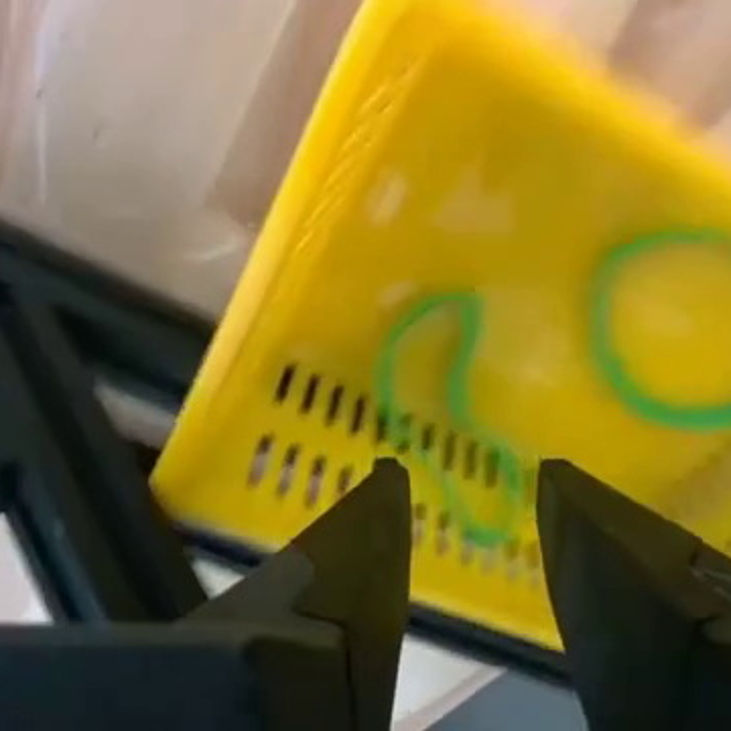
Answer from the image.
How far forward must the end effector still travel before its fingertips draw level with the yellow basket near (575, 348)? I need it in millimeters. 76 mm
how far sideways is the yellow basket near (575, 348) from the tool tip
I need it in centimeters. 3.3 cm to the right
